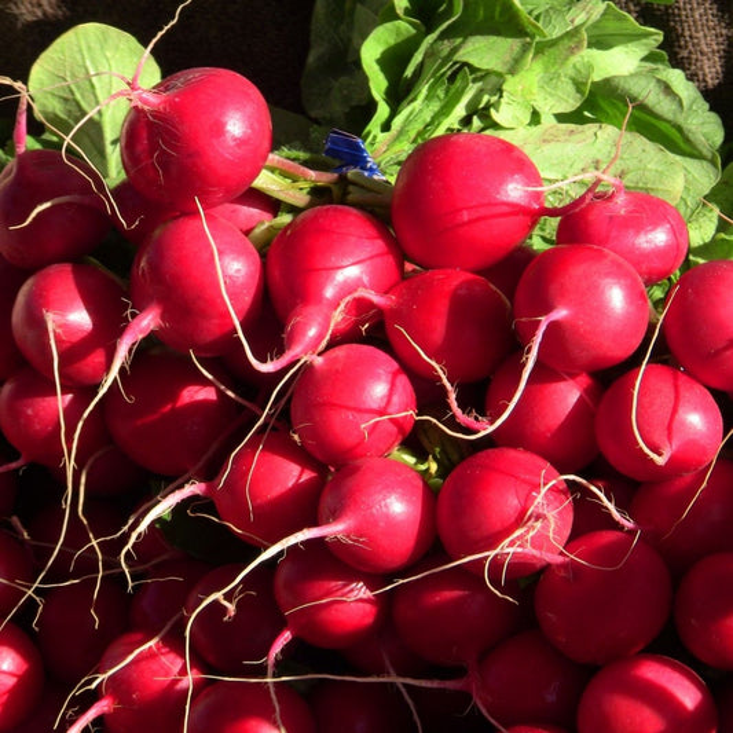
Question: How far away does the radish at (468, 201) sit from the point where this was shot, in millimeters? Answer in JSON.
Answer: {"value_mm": 281}

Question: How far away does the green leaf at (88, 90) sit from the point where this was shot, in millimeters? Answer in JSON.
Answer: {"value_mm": 380}

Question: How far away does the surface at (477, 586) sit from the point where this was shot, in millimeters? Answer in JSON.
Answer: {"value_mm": 275}

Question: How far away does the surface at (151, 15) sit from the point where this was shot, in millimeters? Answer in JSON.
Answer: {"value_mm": 430}

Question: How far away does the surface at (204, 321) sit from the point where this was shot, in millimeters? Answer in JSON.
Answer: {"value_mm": 283}

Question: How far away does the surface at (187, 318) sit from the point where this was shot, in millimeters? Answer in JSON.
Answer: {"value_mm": 283}

